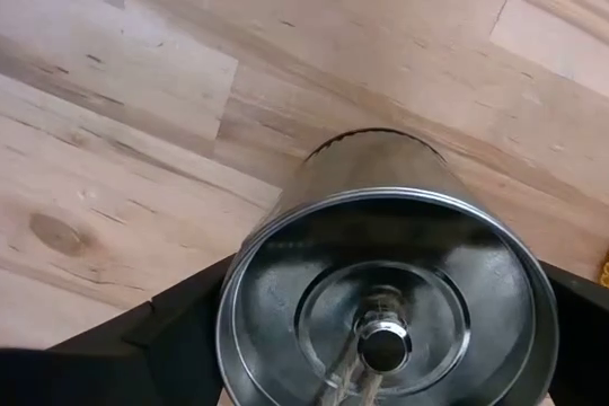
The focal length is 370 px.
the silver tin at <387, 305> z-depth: 72 mm
